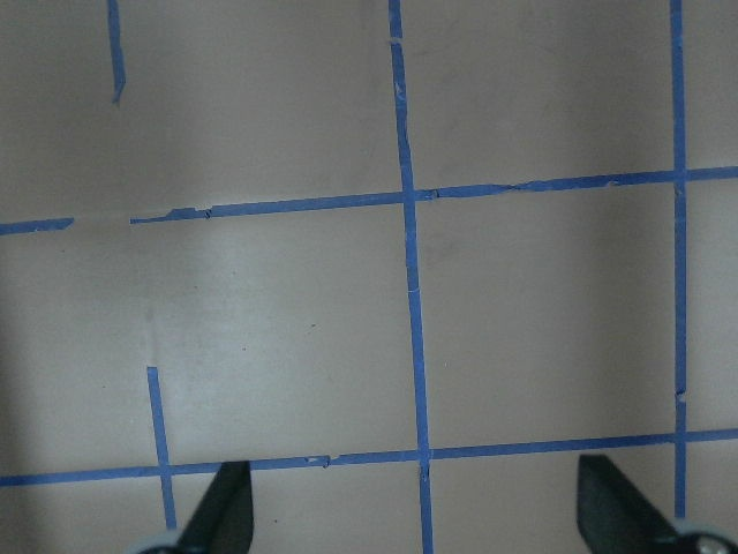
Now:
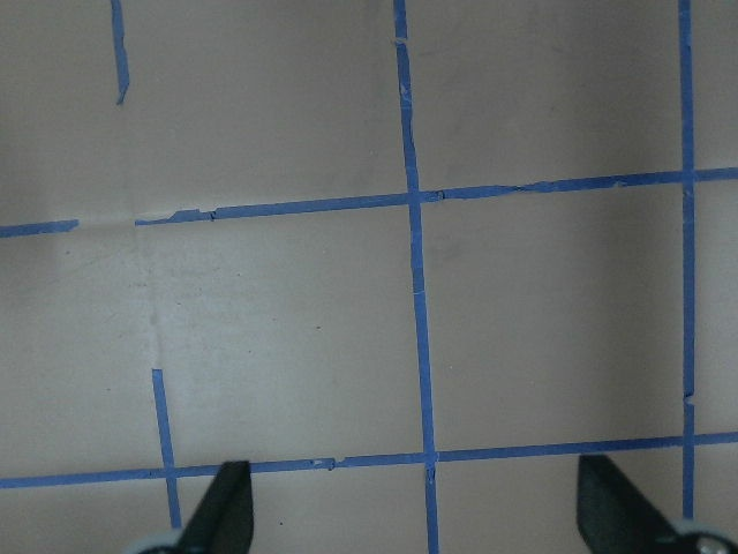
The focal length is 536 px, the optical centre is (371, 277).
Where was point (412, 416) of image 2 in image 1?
[406, 413]
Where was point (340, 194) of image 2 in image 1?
[335, 193]
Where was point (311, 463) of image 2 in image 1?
[306, 460]
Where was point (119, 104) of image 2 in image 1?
[115, 102]
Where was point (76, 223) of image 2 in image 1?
[72, 221]
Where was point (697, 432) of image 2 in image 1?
[688, 429]
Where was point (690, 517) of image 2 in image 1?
[682, 516]
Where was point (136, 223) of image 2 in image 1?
[132, 221]
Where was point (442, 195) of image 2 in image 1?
[436, 194]
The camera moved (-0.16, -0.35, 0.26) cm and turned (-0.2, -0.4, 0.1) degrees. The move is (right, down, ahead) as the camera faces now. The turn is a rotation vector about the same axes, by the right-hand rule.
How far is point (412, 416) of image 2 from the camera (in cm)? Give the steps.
Same point in image 1: (406, 413)
Lens distortion: small
With the camera's turn undone = (406, 413) rotated by (0.2, 0.4, -0.1) degrees = (410, 411)
Parallax in y = 411 - 416 = -5 px, too small to triangulate
Estimated depth ≈ 49.6 cm
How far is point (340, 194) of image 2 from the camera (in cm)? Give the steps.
Same point in image 1: (335, 193)
Lens distortion: small
With the camera's turn undone = (335, 193) rotated by (0.2, 0.4, -0.1) degrees = (339, 191)
Parallax in y = 191 - 194 = -3 px, too small to triangulate
Estimated depth ≈ 47.4 cm
